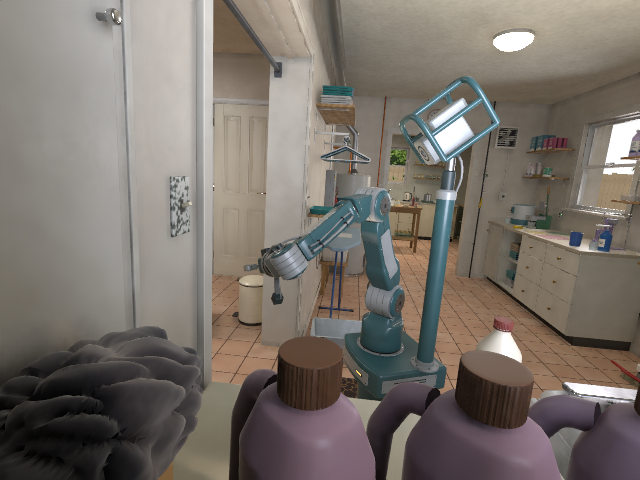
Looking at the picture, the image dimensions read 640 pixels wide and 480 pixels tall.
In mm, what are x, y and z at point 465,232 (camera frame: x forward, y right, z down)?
(5255, 2206, -114)

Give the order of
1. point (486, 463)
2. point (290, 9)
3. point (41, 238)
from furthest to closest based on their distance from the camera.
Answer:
1. point (290, 9)
2. point (41, 238)
3. point (486, 463)

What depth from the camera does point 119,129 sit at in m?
0.488

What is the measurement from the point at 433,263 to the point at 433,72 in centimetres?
341.7

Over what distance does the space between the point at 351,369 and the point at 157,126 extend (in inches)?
37.05

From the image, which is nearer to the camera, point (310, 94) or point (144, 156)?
point (144, 156)

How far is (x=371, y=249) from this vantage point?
1086 mm

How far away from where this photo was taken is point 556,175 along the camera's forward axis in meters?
4.592

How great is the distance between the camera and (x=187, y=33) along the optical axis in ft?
2.191

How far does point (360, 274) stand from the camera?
504.2 cm

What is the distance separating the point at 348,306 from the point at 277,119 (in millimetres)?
2283

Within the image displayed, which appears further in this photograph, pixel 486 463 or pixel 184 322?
pixel 184 322

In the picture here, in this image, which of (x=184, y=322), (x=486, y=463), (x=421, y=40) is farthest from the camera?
(x=421, y=40)

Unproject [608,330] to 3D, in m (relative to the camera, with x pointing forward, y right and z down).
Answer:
(3.180, 2.647, 0.830)

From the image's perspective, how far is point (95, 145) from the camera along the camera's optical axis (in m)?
0.434

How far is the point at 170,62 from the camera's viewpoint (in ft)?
2.025

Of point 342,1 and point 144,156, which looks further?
point 342,1

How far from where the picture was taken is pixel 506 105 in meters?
4.898

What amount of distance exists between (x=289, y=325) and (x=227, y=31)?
2658 millimetres

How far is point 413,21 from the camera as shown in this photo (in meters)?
2.575

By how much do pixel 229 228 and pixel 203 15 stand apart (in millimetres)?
3510

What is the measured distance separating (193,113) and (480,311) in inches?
157.83

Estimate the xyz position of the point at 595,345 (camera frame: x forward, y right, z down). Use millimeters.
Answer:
(3217, 2557, 979)
